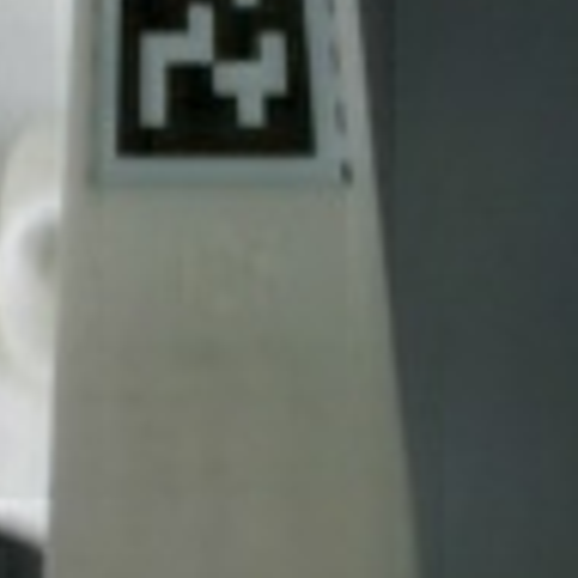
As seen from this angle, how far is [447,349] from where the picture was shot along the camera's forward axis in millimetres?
294

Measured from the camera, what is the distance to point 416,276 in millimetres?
284

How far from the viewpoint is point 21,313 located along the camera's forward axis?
0.723 ft

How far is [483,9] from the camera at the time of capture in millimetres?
262

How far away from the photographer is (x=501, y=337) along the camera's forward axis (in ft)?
0.972

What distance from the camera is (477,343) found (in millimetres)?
295

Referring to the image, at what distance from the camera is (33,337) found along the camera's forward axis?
22.2 cm

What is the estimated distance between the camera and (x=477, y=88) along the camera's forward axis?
26.9 cm
